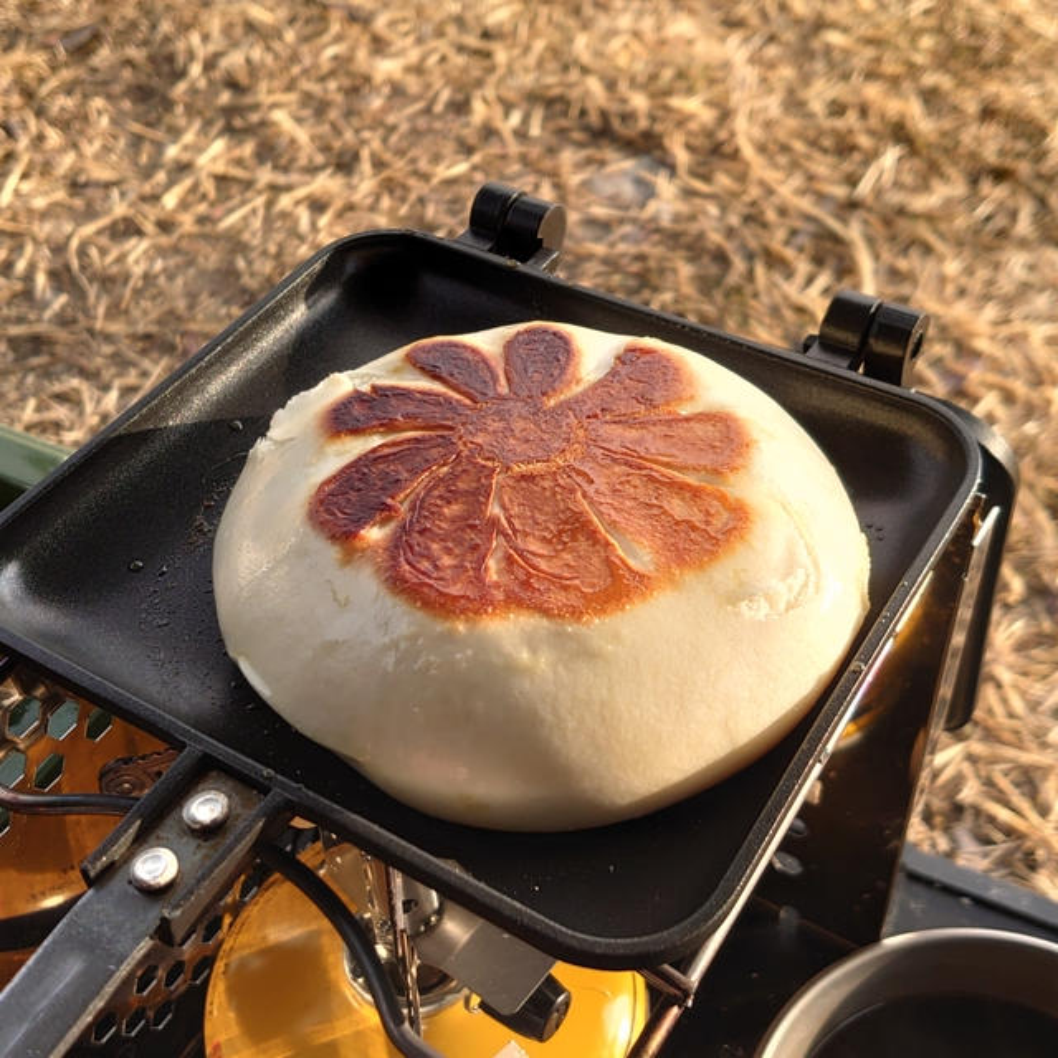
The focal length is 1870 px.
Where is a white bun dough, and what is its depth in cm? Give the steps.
Position in the image: (521, 657)
Edges: (219, 602), (863, 597)
Span in the image = √((863 - 219)² + (602 - 597)²) = 644 px
True span ≈ 11.5 cm
Depth = focal length × true span / span in the image = 1870 × 11.5 / 644 = 33.4 cm
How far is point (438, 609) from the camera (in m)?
0.33
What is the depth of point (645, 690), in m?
0.33
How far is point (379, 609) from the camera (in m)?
0.33
